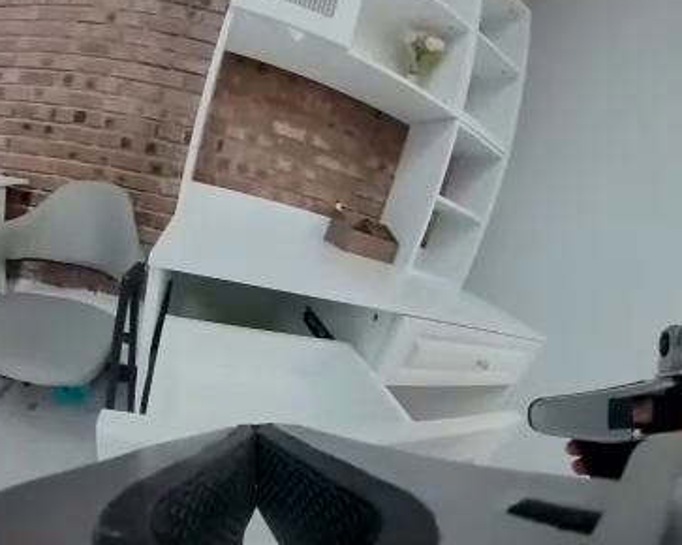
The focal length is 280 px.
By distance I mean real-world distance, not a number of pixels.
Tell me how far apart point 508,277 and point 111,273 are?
1.279 m

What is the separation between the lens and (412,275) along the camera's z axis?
914 mm

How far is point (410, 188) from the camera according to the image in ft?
3.258

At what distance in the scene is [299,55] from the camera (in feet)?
2.262

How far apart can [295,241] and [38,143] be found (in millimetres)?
905

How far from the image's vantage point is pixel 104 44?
0.542 m

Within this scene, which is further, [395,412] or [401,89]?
[401,89]

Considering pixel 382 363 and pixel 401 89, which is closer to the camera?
pixel 382 363

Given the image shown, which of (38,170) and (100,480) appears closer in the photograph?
(100,480)

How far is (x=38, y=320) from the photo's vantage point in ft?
1.375

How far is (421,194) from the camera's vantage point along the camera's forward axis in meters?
0.944

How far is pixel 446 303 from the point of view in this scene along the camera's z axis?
699 mm

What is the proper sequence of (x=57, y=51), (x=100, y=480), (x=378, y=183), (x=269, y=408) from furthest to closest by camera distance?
(x=378, y=183) > (x=57, y=51) > (x=269, y=408) > (x=100, y=480)

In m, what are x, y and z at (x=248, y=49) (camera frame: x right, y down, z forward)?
(-0.220, -0.654, 0.681)

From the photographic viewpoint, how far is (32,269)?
617 mm

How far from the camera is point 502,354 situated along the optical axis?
695mm

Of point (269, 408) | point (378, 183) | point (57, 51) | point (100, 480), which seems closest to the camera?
point (100, 480)

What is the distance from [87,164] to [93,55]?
1.203ft

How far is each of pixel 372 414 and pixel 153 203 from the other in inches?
34.55

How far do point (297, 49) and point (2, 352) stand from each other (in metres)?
1.017

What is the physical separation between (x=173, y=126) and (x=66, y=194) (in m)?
0.402

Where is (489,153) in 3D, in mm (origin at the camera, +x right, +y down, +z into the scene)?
(549, -419, 1003)

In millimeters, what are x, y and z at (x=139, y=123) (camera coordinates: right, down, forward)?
(-595, -494, 685)
